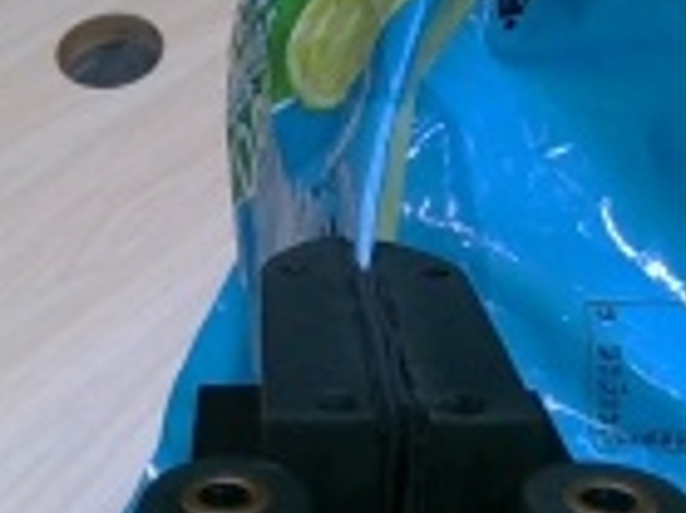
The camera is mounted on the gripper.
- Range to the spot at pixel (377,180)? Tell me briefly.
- Approximately 0.118 metres.
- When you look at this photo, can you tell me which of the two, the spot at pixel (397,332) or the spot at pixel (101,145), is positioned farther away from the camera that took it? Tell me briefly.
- The spot at pixel (101,145), it's more distant.
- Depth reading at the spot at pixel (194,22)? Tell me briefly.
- 0.503 metres or so.
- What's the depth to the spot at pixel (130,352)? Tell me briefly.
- Roughly 0.396 metres from the viewpoint.
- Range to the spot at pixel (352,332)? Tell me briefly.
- Roughly 0.093 metres.
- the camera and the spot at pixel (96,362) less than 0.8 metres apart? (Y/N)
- Y
